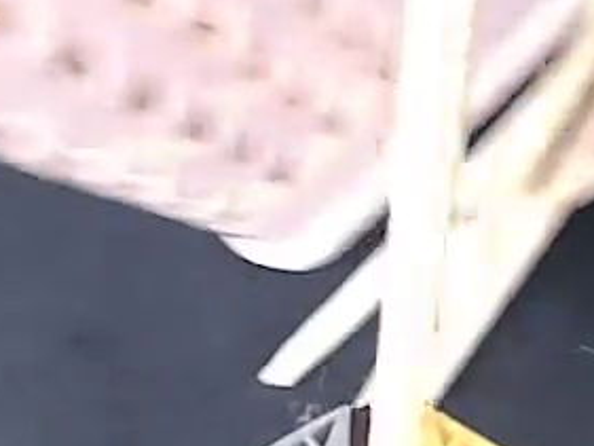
farther from lens, the surface at column 497, row 432 or the surface at column 108, row 248: the surface at column 108, row 248
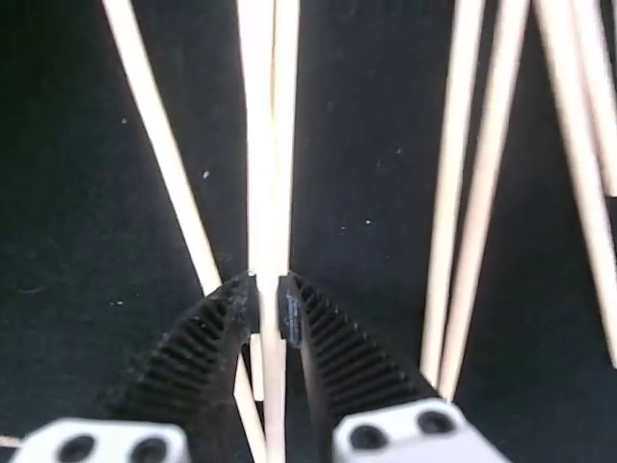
farther from lens, the surface at column 397, row 172 or the surface at column 584, row 345: the surface at column 584, row 345
